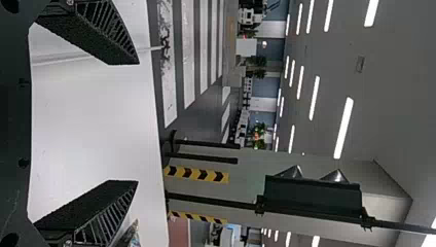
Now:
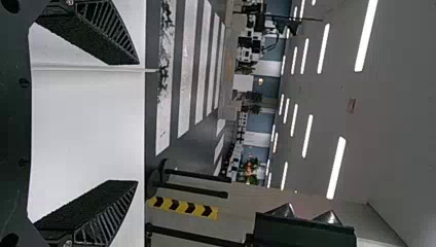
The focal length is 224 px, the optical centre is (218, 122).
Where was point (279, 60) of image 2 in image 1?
[283, 19]
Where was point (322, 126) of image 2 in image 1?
[329, 87]
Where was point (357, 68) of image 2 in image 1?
[367, 22]
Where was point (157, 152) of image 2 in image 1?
[166, 124]
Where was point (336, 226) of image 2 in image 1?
[343, 184]
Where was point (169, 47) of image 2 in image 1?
[167, 16]
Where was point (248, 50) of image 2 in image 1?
[250, 12]
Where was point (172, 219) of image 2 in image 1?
[186, 186]
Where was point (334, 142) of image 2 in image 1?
[342, 103]
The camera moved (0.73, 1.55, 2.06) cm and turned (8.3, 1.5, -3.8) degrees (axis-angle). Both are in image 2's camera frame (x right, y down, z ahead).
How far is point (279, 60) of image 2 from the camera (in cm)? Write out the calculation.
In image 1: (283, 19)
Lens distortion: small
Corrected for the turn = (283, 19) rotated by (-8.3, -1.5, 3.8) degrees = (279, 61)
Shift in y = 61 - 60 = 1 px, too small to triangulate
Estimated depth ≈ 1370.2 cm
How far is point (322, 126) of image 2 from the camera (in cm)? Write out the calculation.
In image 1: (329, 87)
Lens distortion: small
Corrected for the turn = (329, 87) rotated by (-8.3, -1.5, 3.8) degrees = (322, 127)
Shift in y = 127 - 126 = 1 px, too small to triangulate
Estimated depth ≈ 516.7 cm
